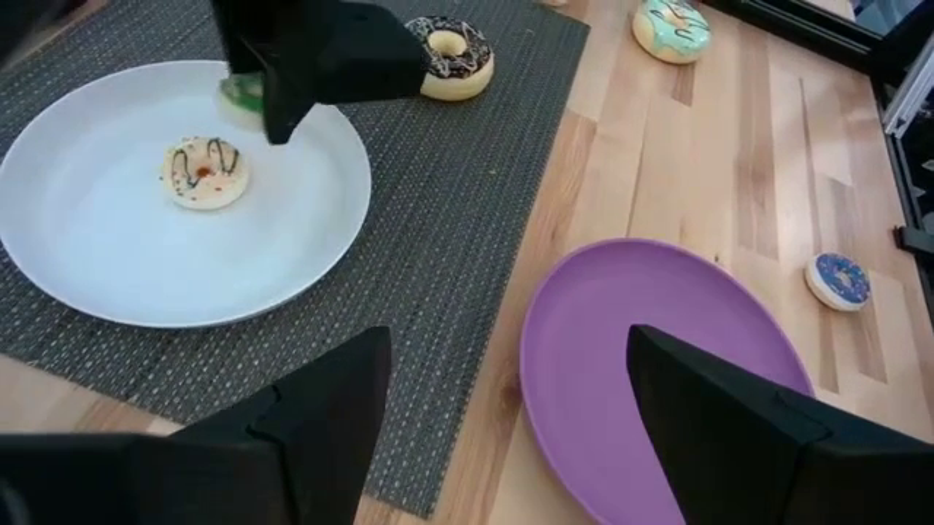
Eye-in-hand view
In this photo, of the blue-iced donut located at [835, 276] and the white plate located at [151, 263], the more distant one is the blue-iced donut.
